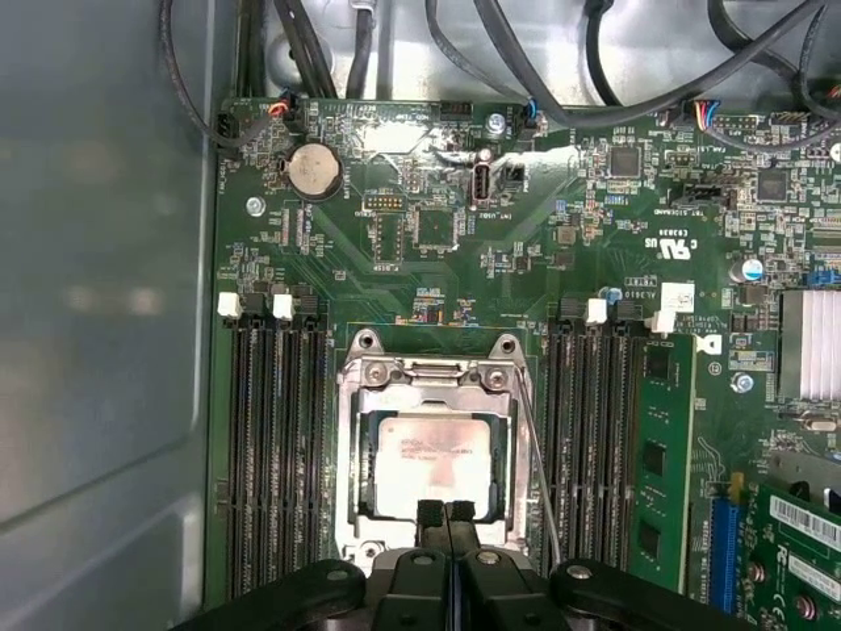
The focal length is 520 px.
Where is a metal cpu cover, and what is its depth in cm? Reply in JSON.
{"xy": [434, 427], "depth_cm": 19.8}
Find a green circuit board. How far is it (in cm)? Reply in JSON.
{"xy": [644, 213], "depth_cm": 20.5}
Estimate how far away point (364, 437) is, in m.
0.20
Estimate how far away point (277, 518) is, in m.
0.21
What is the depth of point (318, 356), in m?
0.20
